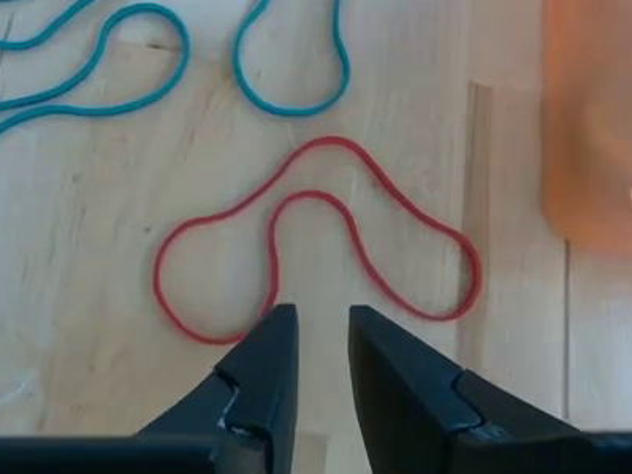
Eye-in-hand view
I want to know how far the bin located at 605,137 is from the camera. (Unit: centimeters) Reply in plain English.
17.2 centimeters or so.

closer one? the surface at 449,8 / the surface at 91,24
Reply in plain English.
The surface at 91,24.

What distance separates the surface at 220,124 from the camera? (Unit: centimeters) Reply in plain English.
Depth: 17.7 centimeters.

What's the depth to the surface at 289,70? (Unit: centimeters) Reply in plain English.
18.7 centimeters.

